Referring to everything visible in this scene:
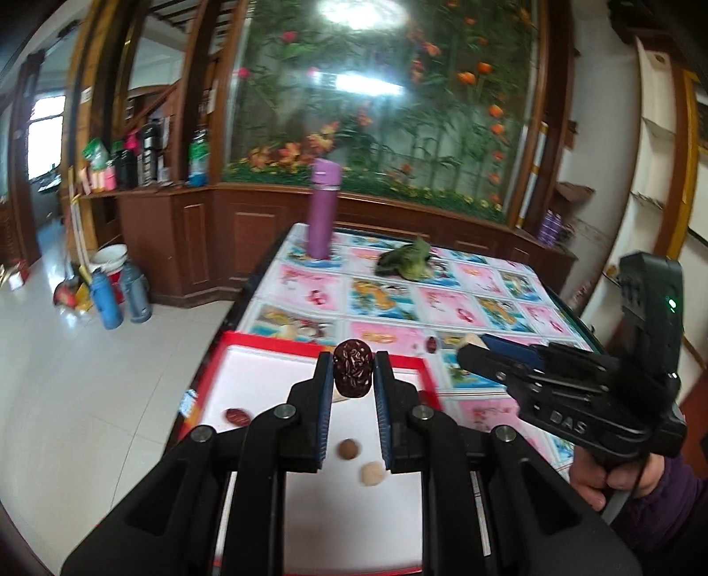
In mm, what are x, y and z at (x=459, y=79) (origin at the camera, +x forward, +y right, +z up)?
(1059, 591, 1154)

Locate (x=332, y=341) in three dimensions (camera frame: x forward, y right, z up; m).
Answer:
(0.391, -0.026, -0.071)

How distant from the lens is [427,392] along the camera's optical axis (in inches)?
12.25

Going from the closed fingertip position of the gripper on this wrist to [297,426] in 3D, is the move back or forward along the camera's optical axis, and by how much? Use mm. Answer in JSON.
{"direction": "back", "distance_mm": 56}

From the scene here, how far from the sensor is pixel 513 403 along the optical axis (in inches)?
12.68

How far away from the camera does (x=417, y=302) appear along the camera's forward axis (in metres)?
0.517

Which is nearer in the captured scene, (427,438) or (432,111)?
(427,438)

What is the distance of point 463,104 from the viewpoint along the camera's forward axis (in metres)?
1.148

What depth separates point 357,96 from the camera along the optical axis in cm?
112.3

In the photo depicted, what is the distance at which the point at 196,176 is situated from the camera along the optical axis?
116.7 centimetres

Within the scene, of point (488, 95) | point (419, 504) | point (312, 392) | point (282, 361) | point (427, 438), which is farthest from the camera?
point (488, 95)

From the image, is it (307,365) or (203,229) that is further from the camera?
(203,229)

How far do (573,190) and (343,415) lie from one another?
6.561 ft

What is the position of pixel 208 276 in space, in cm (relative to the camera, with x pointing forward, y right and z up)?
(148.7, -86.1, 9.3)

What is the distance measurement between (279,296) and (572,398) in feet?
1.399

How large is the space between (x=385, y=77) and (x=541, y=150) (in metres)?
1.123

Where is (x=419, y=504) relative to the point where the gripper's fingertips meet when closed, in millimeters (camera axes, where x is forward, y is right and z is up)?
(63, 65, -165)

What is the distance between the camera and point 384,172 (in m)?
1.369

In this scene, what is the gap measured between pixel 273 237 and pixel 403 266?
1023mm

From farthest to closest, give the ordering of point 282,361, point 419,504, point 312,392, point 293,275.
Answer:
point 293,275, point 282,361, point 419,504, point 312,392

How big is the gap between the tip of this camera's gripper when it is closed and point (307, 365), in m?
0.212

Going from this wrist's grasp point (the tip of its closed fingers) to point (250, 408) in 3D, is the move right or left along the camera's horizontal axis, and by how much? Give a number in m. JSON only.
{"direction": "left", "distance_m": 0.106}

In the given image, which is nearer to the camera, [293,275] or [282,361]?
[282,361]

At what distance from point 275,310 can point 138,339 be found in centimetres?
130.0

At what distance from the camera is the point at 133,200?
1057 mm

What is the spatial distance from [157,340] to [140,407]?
0.440 metres

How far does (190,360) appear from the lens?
1146mm
